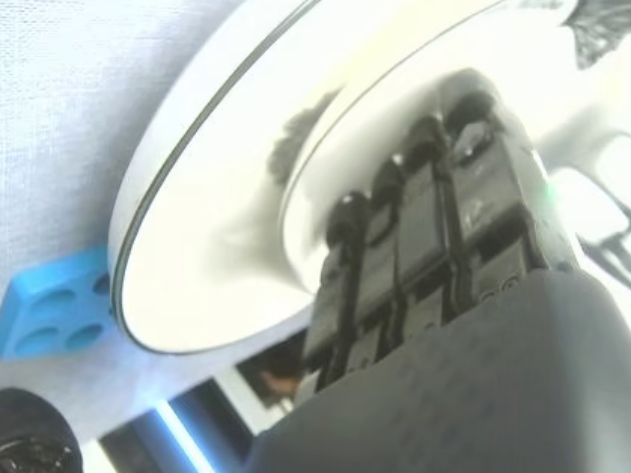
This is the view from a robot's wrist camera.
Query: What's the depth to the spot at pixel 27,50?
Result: 97 mm.
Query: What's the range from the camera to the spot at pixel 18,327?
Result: 151 mm.
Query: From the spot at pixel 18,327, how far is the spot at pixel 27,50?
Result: 90 mm.
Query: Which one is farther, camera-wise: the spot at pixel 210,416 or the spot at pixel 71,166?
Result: The spot at pixel 210,416.
